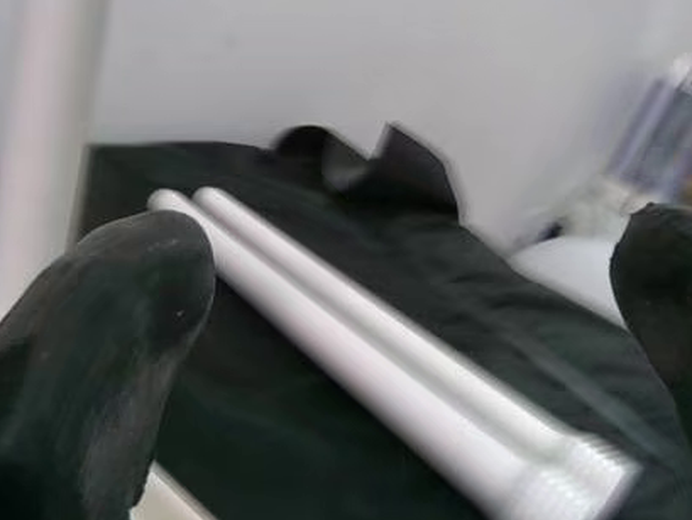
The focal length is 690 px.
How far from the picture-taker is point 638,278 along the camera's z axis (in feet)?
0.30

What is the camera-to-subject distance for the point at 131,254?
0.08 metres

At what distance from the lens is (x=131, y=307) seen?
2.89 inches

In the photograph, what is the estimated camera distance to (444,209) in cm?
77.5

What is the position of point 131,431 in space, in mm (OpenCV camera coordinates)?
(-23, 18, 75)

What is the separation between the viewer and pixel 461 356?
57.9 centimetres

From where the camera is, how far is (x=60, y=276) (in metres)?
0.08

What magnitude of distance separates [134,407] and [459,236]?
71.1cm

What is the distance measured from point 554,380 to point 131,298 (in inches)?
21.98

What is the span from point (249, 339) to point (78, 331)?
445 millimetres

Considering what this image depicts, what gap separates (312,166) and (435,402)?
383 mm

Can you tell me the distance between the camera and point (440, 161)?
76.2 centimetres

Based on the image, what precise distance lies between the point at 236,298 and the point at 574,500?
10.77 inches

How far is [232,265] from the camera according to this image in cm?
53.5

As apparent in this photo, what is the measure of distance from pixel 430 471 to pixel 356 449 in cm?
5.0

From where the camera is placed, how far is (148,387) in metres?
0.08

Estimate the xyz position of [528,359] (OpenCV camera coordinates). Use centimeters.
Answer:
(15.9, 8.6, 60.8)

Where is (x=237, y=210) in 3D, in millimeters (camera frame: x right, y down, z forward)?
(-91, -41, 575)
